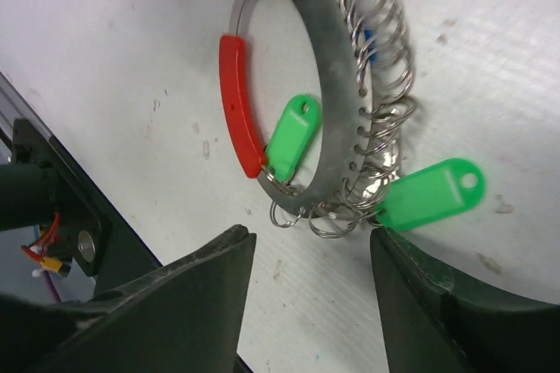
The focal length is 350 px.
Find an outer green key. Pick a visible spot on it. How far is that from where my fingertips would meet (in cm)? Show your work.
Where the fingertips would meet: pixel (310, 231), depth ≈ 14.9 cm
Outer green key: pixel (437, 193), depth ≈ 14.4 cm
Forward = object depth - fingertip depth = 14.4 - 14.9 = -0.5 cm
Right of the fingertips ≈ 5.3 cm
Down from the fingertips ≈ -1.6 cm
Total distance = √(forward² + right² + down²) = √((-0.5)² + 5.3² + (-1.6)²) = 5.6 cm
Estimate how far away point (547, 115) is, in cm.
12.1
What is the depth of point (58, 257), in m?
0.36
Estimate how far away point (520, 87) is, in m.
0.12
